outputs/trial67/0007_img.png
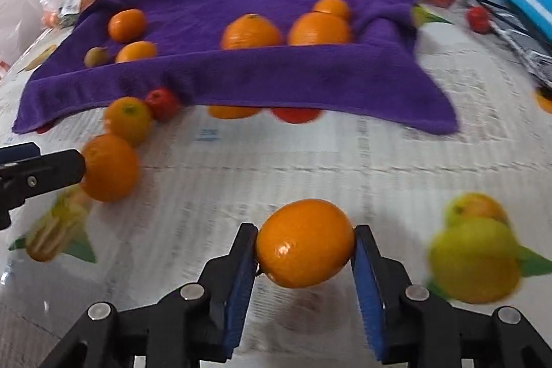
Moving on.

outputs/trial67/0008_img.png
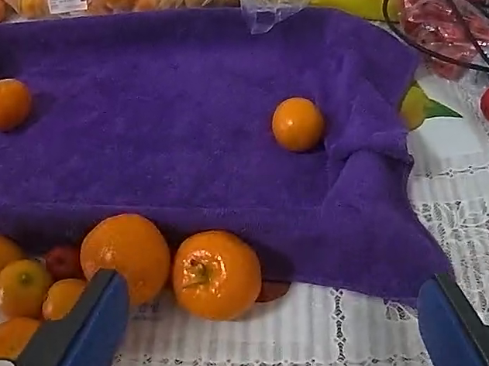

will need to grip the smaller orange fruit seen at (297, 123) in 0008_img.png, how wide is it It's about 3.3 centimetres across.
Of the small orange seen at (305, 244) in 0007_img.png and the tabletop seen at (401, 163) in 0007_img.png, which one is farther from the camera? The farther one is the tabletop.
